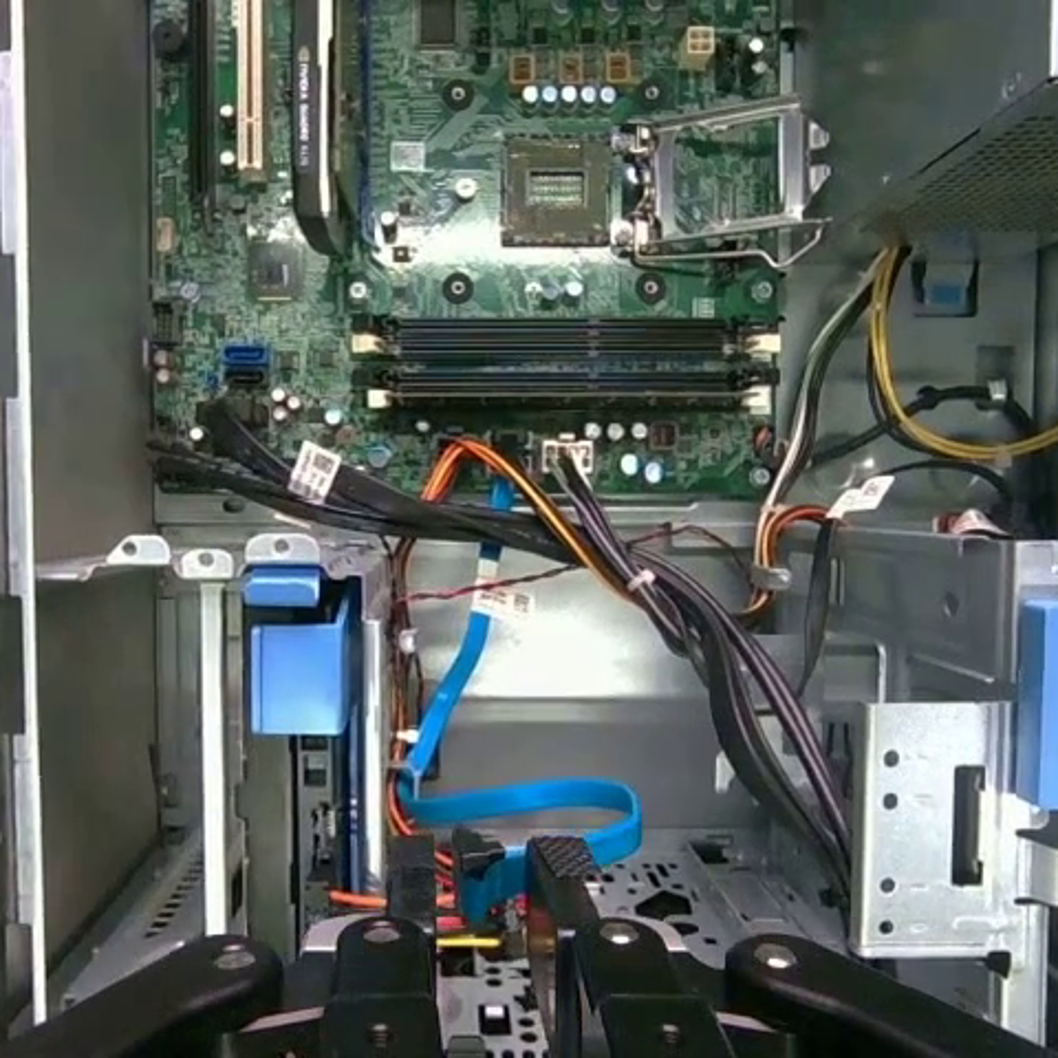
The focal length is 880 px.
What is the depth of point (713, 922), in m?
0.308
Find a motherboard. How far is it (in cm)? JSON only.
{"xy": [402, 186], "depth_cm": 34.3}
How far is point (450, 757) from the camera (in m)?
0.370
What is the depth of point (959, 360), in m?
0.352
